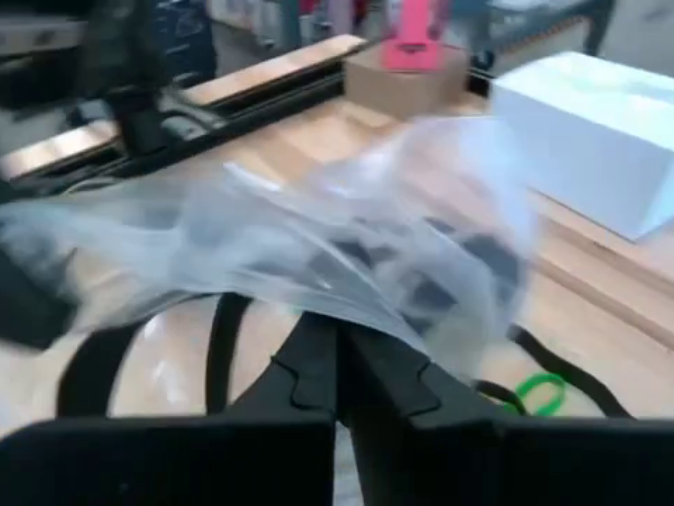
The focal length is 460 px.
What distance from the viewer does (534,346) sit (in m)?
0.297

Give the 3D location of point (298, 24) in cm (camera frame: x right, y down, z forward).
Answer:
(-22.2, -128.8, 255.3)

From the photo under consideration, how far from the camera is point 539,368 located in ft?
0.940

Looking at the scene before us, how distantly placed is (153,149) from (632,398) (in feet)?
1.516

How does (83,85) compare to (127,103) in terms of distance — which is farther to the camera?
(127,103)

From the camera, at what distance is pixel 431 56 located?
495 millimetres

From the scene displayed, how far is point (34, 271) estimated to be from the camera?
0.076 m

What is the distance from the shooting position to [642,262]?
0.348 meters

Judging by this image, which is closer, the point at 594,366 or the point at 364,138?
the point at 594,366

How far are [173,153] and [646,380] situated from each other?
458 millimetres

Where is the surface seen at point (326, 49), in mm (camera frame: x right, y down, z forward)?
(-17, -312, 701)

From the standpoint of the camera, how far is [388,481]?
0.238 feet

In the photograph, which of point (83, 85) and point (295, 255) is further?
point (83, 85)

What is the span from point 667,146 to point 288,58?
519mm

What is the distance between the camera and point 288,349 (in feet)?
0.257

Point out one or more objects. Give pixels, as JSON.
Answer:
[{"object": "green band", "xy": [538, 391]}]

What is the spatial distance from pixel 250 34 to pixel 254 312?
2816 mm

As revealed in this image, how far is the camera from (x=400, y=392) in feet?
0.219
